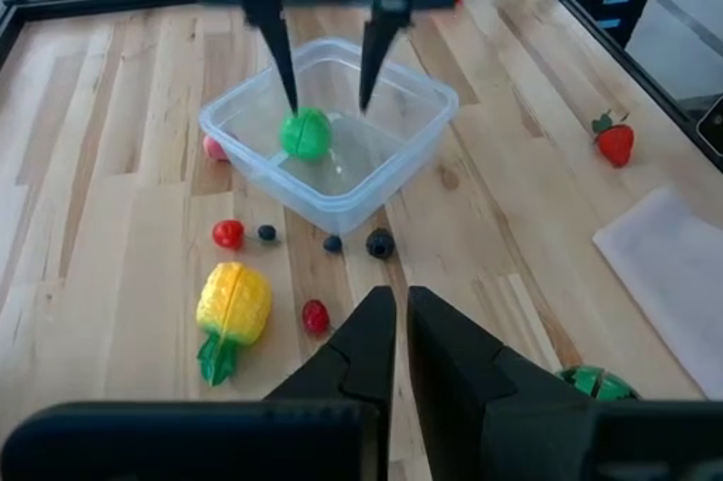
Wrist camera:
1. Does the width of the yellow fruit at (235, 302) exceed 3.2 cm?
yep
2. What's the physical length of the yellow fruit at (235, 302)? Use centimetres. Just the number.
7.6
3. How do the yellow fruit at (235, 302) and the strawberry at (614, 136) compare, which is closer to the camera?
yellow fruit
